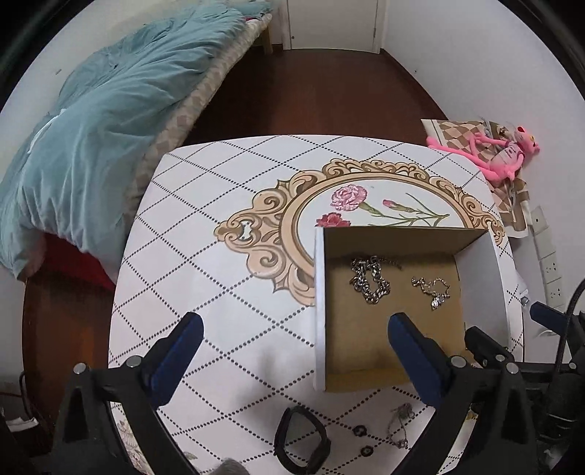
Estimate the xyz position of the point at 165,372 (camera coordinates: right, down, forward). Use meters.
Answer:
(-0.050, 0.048, 0.067)

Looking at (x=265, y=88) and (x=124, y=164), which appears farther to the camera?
(x=265, y=88)

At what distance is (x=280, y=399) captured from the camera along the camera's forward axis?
0.590ft

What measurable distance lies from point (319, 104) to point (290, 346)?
123.9 cm

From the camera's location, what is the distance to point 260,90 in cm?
114.9

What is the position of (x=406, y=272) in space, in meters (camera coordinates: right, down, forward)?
(0.119, 0.025, 0.219)

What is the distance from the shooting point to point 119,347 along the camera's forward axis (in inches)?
7.79

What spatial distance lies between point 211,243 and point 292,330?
133 millimetres

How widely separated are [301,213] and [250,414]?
0.739 ft

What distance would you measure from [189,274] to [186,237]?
1.93 inches

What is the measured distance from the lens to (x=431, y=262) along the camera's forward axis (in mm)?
220

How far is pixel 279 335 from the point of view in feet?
0.673

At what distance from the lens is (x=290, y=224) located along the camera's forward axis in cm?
25.1

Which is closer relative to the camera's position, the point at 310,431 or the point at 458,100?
the point at 310,431

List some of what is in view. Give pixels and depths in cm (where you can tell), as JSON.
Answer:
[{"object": "thick silver chain", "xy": [369, 279]}, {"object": "open cardboard box", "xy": [320, 311], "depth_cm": 14.4}, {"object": "teal quilt", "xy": [91, 128]}, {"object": "thin silver chain", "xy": [433, 288]}, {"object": "thin silver necklace", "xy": [400, 425]}, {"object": "table", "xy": [205, 238], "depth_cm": 25.0}]

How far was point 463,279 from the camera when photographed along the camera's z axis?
20.0 cm

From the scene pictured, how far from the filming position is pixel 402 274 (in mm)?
218

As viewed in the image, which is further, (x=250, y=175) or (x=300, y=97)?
(x=300, y=97)
